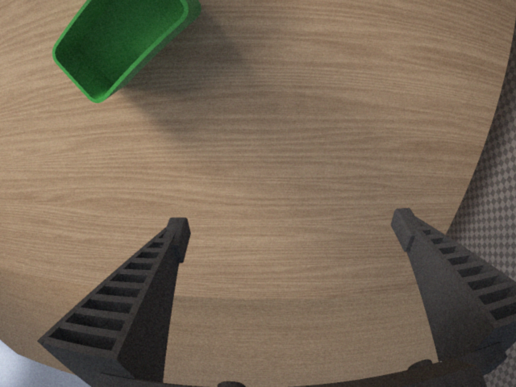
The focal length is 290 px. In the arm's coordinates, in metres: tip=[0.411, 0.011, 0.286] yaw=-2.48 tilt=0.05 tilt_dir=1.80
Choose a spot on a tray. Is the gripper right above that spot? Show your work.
Tray: at (118, 41)
Where the gripper would land: (276, 82)
Gap right in the image ≈ -0.154 m
Gap up in the image ≈ 0.059 m
Image right, in the arm's axes = (cos(yaw), sin(yaw)) = (cos(-2.48), sin(-2.48)) = (-0.789, -0.614)
Image up, in the arm's axes = (-sin(yaw), cos(yaw)) = (0.614, -0.789)
Move = gap right · image right + gap up · image up = -0.154 · (-0.789, -0.614) + 0.059 · (0.614, -0.789) = (0.158, 0.048) m
Target = tip + move = (0.411, 0.011) + (0.158, 0.048) = (0.569, 0.059) m
Length of the move = √(0.158² + 0.048²) = 0.165 m
Lined up (within 0.02 m)? 0.165 ≥ 0.02, so no
